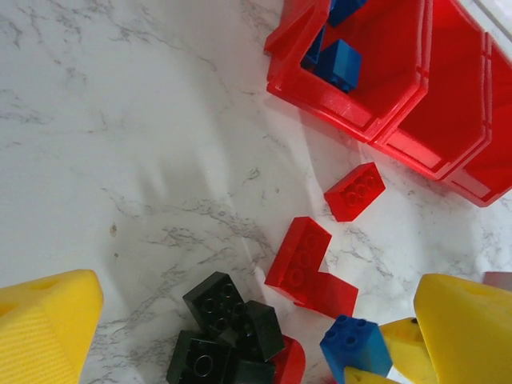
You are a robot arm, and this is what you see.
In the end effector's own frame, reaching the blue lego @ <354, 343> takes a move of 64 millimeters to the right, 116 millimeters down and 62 millimeters forward.
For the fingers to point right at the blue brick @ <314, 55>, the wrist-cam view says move up.
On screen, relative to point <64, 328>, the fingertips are higher.
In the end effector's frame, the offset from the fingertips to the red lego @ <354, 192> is 91 millimeters to the right, 75 millimeters down and 192 millimeters forward.
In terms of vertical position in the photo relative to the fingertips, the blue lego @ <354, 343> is further down.
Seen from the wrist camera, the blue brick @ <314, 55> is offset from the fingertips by 49 millimeters to the right.
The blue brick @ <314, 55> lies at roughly 285 millimeters from the camera.
